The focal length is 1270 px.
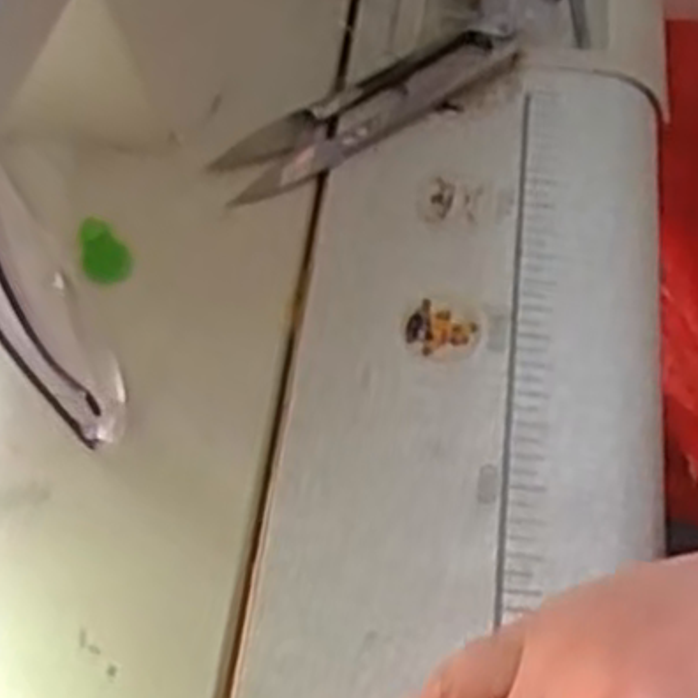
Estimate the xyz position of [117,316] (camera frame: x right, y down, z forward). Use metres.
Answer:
(-0.071, -0.010, 0.394)

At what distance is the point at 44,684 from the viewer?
0.34 metres

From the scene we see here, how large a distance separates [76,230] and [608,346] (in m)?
0.17

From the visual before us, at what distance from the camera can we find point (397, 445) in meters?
0.37

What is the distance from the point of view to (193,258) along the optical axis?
0.41 meters

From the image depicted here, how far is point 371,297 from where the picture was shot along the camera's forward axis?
0.40 meters

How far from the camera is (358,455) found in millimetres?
366

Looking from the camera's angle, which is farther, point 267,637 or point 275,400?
point 275,400

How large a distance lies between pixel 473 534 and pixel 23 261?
165 millimetres

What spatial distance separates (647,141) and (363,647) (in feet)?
0.69

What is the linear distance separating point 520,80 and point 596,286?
87 millimetres

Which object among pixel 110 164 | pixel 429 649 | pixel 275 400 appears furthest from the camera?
pixel 110 164

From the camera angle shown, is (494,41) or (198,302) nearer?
(198,302)

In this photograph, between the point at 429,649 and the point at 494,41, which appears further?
the point at 494,41

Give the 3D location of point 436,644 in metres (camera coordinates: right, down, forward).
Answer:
(0.023, 0.076, 0.335)

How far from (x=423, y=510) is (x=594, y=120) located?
0.16 m

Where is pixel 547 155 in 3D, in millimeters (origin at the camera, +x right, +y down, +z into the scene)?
(66, -65, 422)

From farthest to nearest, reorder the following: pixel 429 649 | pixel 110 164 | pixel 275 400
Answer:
1. pixel 110 164
2. pixel 275 400
3. pixel 429 649

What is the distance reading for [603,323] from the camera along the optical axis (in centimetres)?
39.2

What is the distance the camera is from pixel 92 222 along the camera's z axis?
412 mm

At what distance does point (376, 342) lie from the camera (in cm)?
38.6

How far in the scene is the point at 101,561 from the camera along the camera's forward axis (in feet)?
1.16

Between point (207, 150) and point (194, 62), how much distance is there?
0.03 m
